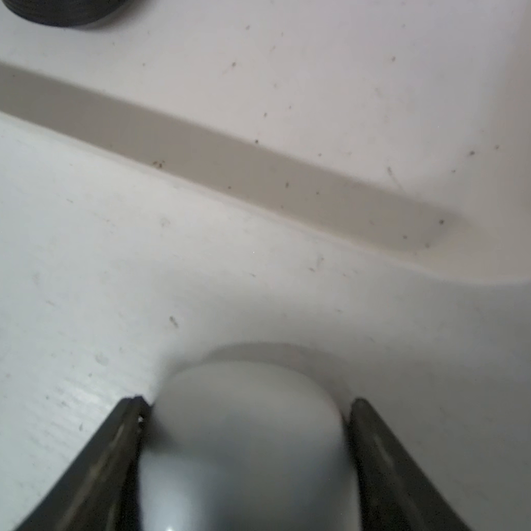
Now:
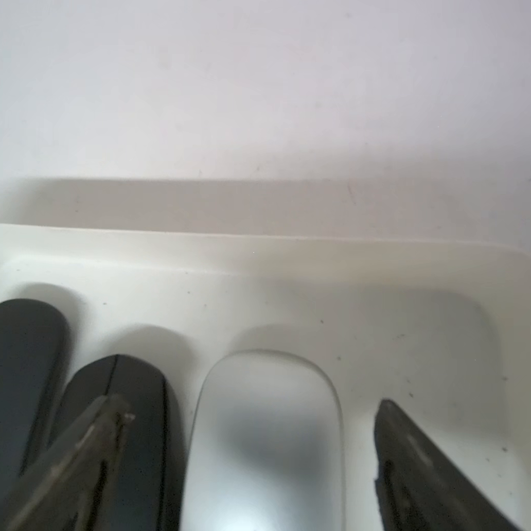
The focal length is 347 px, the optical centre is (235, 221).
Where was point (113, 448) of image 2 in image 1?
on the gripper
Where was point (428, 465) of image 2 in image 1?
on the gripper
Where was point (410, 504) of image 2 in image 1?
on the gripper
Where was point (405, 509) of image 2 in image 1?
on the gripper
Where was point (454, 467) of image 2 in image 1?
on the gripper
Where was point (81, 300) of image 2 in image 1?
out of view
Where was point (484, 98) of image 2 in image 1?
out of view
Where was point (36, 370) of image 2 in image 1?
out of view
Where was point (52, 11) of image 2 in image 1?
out of view
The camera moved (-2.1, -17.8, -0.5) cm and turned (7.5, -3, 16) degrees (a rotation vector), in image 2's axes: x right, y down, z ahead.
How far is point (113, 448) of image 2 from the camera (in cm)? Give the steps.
In image 1: it moves with the camera, so can't triangulate
Depth ≈ 9.8 cm
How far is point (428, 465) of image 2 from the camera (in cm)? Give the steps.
In image 1: it moves with the camera, so can't triangulate
Depth ≈ 7.0 cm
